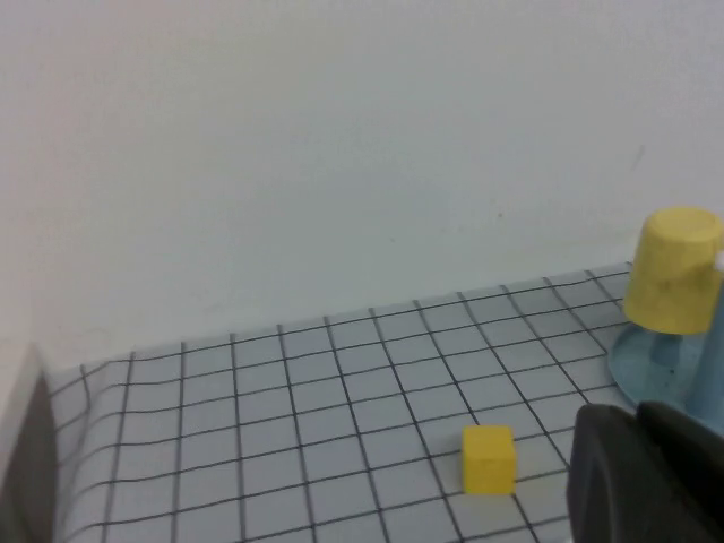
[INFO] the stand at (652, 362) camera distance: 0.669 m
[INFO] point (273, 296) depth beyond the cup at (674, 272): 0.178 m
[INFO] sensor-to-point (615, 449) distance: 0.096 m
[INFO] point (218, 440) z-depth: 0.626 m
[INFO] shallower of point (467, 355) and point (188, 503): Point (188, 503)
